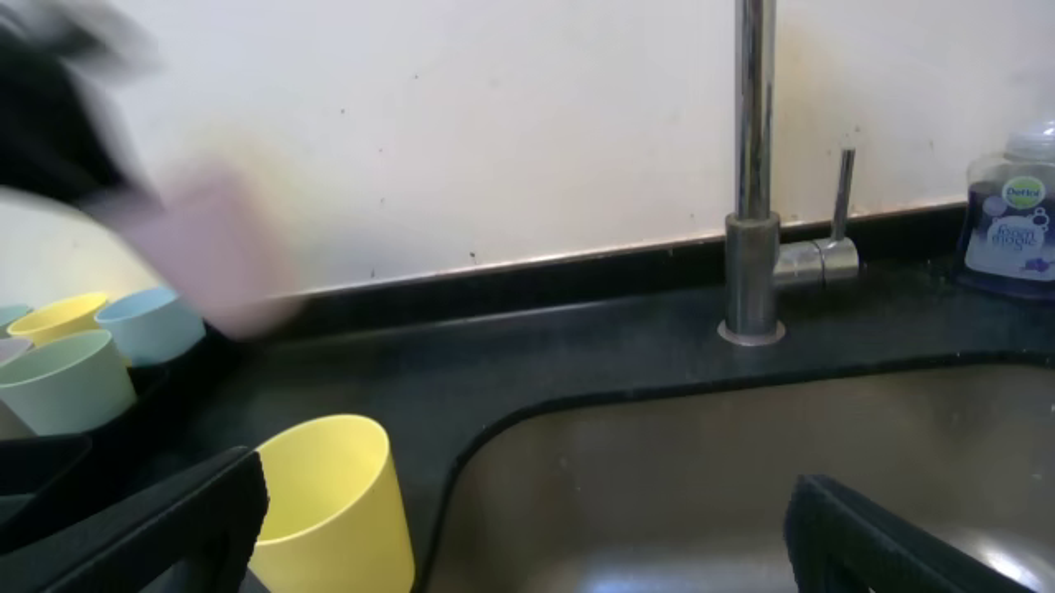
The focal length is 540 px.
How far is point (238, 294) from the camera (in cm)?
53.0
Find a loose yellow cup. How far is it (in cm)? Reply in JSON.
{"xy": [330, 493], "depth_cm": 27.3}
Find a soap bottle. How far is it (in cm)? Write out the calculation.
Pixel: (1008, 214)
Edges: (1005, 145), (1005, 294)
Size in pixels = 294 − 145 = 149 px
Actual size ≈ 10.8 cm
Distance from the camera = focal length × actual size ÷ size in pixels = 540 × 10.8 ÷ 149 = 39.1 cm
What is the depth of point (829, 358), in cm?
36.6
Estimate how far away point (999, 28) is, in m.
0.396
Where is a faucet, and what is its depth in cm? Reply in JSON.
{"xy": [754, 165], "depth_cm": 35.1}
